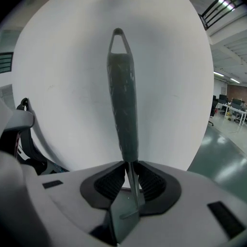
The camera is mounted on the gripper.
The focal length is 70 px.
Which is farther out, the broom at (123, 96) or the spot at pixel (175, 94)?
From the camera's viewpoint, the farther of the broom at (123, 96) and the spot at pixel (175, 94) is the spot at pixel (175, 94).
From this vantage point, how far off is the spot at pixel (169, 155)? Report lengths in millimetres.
From where the picture was taken, the spot at pixel (169, 155) is about 301 millimetres away.
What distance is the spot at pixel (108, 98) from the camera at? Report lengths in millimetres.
The camera depth at the spot at pixel (108, 98) is 262 millimetres.
